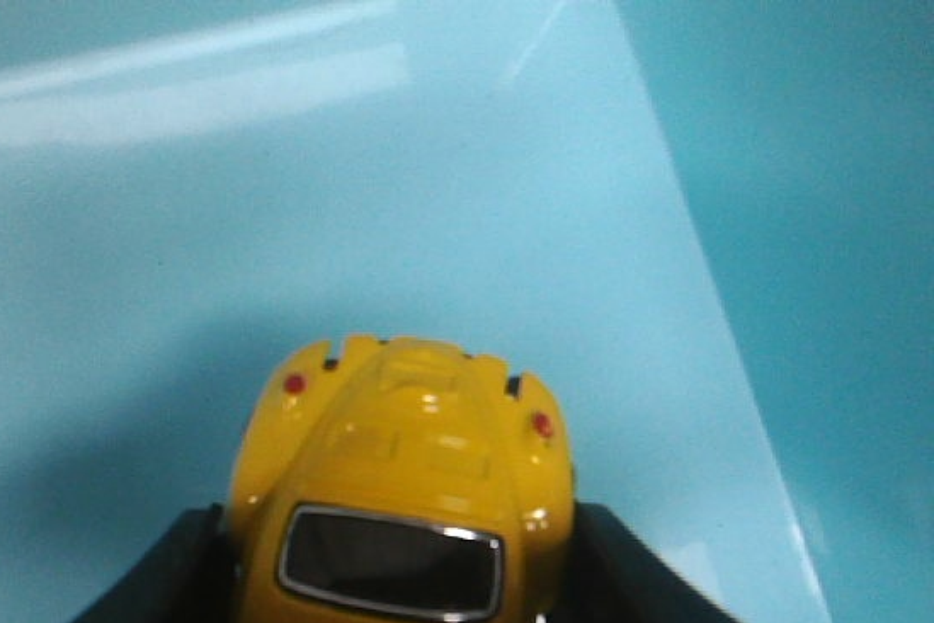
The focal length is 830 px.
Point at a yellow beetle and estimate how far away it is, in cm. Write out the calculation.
Location: (402, 501)
Opposite edges: (240, 572), (555, 592)
Size in pixels = √((555 - 240)² + (592 - 572)²) = 316 px
True size ≈ 4.1 cm
Depth = focal length · true size / size in pixels = 830 · 4.1 / 316 = 10.8 cm
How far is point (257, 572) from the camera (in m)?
0.10
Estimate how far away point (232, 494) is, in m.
0.11
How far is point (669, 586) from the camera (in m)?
0.09
